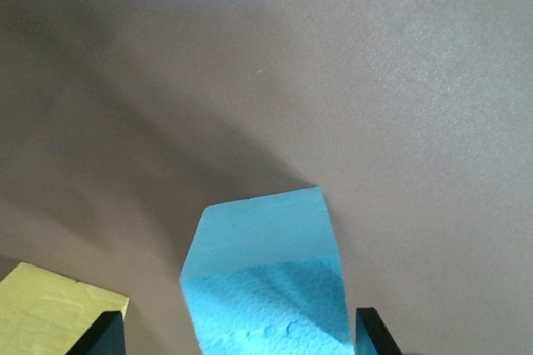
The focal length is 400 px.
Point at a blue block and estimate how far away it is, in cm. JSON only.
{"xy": [262, 279], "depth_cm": 13.9}
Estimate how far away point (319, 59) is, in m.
0.17
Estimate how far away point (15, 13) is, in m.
0.17
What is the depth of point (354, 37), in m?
0.17
